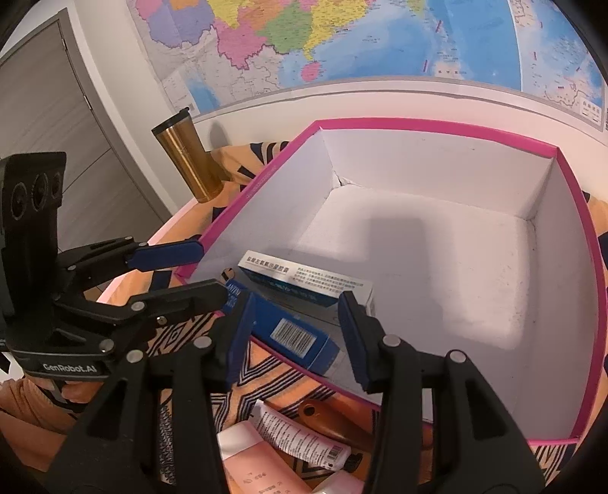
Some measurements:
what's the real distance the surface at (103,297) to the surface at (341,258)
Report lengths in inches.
Best guess: 18.2 inches.

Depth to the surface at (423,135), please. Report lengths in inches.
The depth is 7.6 inches.

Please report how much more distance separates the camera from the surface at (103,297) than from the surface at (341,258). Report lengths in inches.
4.0 inches.

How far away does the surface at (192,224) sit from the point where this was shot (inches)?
Estimated at 16.1 inches.

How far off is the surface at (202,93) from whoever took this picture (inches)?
16.3 inches from the camera.

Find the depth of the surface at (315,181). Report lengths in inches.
Roughly 11.1 inches from the viewpoint.

